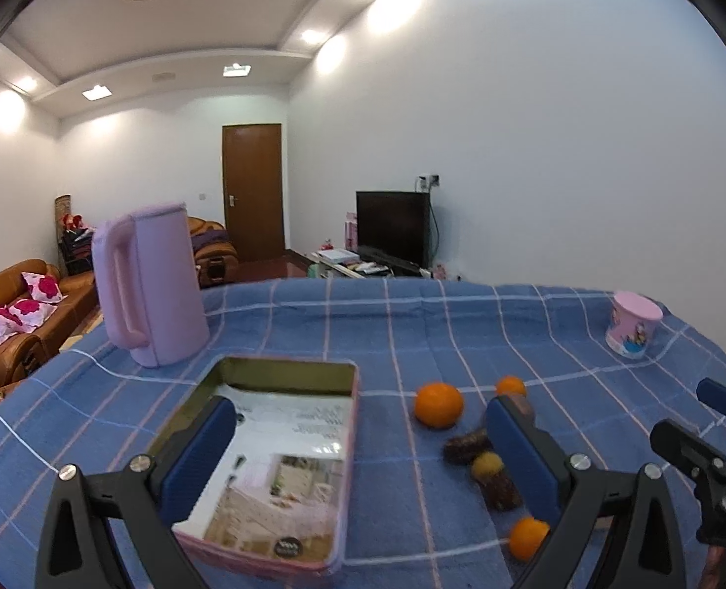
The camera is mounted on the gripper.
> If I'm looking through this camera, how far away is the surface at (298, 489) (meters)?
0.189 meters
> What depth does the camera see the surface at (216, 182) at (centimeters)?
360.8 centimeters
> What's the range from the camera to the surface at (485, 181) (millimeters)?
1368 millimeters
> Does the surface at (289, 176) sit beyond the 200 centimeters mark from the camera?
Yes
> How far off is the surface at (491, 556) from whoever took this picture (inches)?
5.0 inches
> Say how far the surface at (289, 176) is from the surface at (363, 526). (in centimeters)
442.9 centimeters
